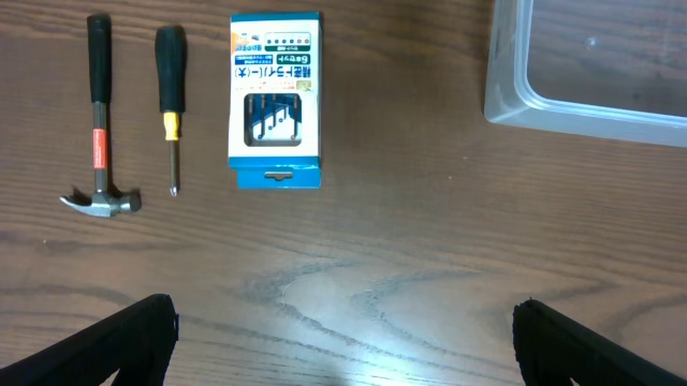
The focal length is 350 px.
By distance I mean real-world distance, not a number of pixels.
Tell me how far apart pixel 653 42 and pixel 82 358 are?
0.425 meters

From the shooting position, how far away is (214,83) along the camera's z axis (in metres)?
0.318

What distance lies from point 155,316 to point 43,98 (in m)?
0.359

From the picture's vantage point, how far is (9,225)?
0.325 m

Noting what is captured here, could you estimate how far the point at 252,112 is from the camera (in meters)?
0.298

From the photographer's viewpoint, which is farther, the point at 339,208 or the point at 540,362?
the point at 339,208

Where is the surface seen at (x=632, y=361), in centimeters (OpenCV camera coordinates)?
(5.2, 3.1, 6.3)

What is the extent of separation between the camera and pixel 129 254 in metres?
0.319

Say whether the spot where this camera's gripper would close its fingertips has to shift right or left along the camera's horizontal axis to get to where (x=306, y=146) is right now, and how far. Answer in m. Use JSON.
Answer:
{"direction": "left", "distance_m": 0.032}

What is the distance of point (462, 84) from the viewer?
1.008 ft

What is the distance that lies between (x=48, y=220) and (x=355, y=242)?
288 mm

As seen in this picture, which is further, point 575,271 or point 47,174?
point 47,174

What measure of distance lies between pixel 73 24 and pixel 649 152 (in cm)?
53.6

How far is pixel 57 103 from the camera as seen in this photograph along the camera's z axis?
325 mm

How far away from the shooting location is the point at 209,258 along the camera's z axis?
315 mm

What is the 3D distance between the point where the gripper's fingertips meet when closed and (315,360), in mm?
244

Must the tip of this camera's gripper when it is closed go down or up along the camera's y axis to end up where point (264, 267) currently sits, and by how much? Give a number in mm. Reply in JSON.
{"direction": "down", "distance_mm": 33}

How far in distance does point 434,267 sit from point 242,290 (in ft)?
0.565

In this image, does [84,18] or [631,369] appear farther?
[84,18]

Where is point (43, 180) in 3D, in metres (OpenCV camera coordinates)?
(-0.285, -0.012, 0.324)

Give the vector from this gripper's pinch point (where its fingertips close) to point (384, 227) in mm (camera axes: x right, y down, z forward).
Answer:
(35, -3, 213)

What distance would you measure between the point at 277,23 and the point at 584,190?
0.984 ft

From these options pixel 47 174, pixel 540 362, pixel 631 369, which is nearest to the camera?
pixel 631 369

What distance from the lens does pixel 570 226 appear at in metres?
0.300

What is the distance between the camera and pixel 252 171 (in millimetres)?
302

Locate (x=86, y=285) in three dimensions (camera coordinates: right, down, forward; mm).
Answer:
(-241, 86, 320)

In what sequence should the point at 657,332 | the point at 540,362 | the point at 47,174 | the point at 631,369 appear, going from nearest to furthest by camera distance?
the point at 631,369 < the point at 540,362 < the point at 657,332 < the point at 47,174
